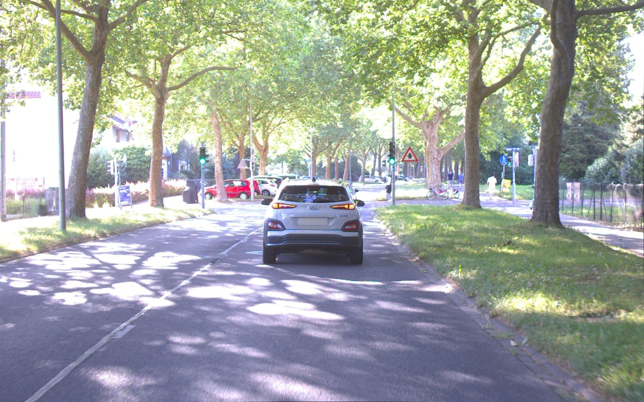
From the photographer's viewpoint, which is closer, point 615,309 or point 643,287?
point 615,309

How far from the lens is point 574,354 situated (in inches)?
362

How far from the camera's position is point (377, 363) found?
9.63 metres

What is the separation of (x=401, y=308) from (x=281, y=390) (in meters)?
5.65

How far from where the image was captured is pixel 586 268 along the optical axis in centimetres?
1717

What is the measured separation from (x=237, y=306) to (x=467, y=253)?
8.56 m

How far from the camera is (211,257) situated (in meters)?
22.4

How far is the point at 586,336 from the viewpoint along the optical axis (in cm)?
1013

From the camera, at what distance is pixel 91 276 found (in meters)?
17.7

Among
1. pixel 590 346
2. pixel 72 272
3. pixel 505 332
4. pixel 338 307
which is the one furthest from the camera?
pixel 72 272

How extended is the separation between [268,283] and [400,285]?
1949mm

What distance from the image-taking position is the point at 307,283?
16.9 meters

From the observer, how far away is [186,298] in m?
14.7

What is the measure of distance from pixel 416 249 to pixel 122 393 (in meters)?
17.0

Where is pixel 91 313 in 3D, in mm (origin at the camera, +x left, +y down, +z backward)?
(2588, 1317, -13016)

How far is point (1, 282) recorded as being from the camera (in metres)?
16.6

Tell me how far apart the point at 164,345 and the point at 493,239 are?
15553 mm

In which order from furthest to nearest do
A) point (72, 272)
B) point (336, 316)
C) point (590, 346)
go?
point (72, 272), point (336, 316), point (590, 346)

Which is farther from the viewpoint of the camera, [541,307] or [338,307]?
[338,307]

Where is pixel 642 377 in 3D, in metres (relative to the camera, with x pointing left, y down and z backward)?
(-2.26, 1.26, -8.04)

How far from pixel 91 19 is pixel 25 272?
1098 inches

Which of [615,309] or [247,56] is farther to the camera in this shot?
[247,56]

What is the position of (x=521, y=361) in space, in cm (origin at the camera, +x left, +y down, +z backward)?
(-172, 140, -980)
